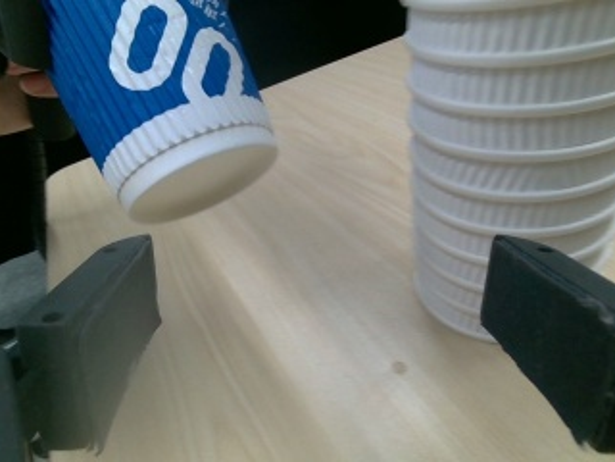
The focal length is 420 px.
<question>Give me the range from the camera to the point at (x=95, y=174). Answer in a sentence.</question>
<answer>The depth is 40 cm.</answer>
<question>How far from the point at (x=325, y=170) is the point at (x=552, y=441)? Tell me briefly.</question>
<answer>Around 23 cm, point to point.</answer>
<question>Checking: how far is the point at (x=325, y=170) from my camera right now? Tell me briefly.</question>
<answer>Somewhere near 33 cm.</answer>
<question>What's the camera depth reading for the point at (x=573, y=137)? Tell me briefly.</question>
<answer>13 cm, roughly.</answer>
